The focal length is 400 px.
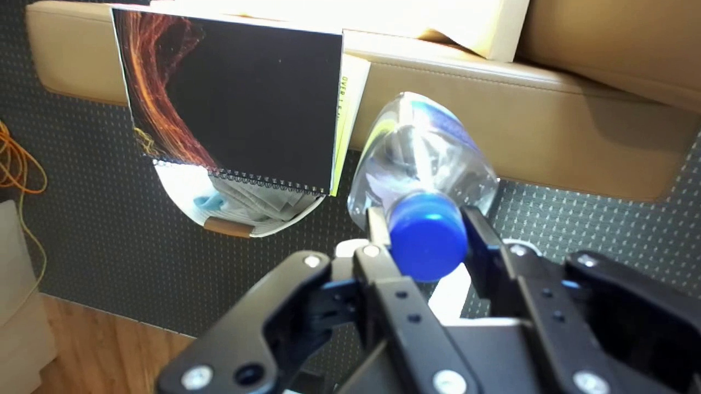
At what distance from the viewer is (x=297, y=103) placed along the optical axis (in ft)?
1.196

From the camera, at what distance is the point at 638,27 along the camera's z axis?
279 millimetres

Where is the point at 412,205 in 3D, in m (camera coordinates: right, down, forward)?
(0.025, 0.003, 0.165)

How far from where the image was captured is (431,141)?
20.5 cm

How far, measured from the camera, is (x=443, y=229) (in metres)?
0.155

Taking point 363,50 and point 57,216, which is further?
point 57,216

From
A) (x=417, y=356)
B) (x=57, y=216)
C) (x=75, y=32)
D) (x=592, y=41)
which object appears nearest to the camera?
(x=417, y=356)

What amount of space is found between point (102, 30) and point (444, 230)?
448mm

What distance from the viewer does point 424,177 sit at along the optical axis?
0.200 m

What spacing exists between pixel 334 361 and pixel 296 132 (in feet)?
4.137

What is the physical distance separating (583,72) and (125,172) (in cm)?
138.6

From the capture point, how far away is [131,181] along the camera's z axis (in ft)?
4.445

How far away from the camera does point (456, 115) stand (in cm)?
37.7

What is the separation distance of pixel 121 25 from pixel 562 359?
43.3cm

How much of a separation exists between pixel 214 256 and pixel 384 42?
3.776ft

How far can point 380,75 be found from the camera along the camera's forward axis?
38.0 centimetres

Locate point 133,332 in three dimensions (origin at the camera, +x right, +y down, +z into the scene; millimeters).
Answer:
(-916, 564, 1685)

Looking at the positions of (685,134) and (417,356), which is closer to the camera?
(417,356)

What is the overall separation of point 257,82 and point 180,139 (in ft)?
0.360

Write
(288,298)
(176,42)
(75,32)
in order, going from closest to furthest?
(288,298) < (176,42) < (75,32)

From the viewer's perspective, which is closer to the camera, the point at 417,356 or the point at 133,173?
the point at 417,356

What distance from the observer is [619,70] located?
0.992 feet

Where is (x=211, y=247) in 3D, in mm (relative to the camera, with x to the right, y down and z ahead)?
(-483, 170, 1378)
